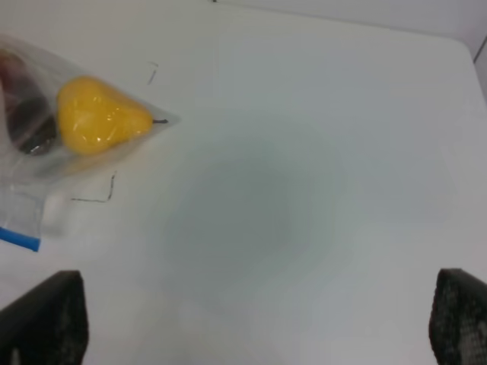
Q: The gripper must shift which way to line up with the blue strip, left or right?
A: Left.
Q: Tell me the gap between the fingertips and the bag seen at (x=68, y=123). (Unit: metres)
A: Around 0.377 metres.
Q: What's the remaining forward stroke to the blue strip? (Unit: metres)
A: Around 0.254 metres.
